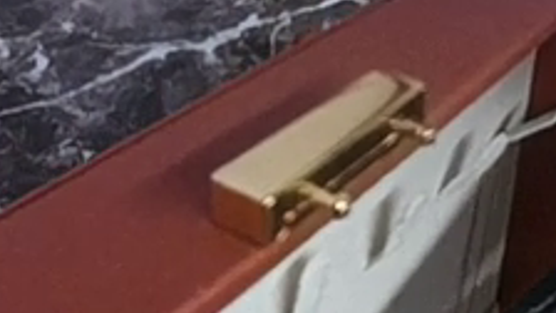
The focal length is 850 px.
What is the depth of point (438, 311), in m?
0.195
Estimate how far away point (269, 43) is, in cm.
50.4
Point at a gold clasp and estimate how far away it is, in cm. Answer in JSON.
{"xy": [313, 167], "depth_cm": 9.1}
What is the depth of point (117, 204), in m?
0.091
